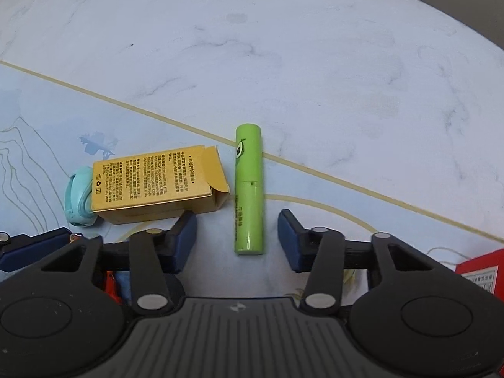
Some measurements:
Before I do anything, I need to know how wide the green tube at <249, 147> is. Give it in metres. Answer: I'd say 0.016 metres.
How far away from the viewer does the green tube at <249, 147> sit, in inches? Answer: It's roughly 7.0 inches from the lens.
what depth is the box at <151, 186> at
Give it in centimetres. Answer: Somewhere near 15.0 centimetres.
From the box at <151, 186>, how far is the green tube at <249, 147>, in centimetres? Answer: 6.4 centimetres or so.
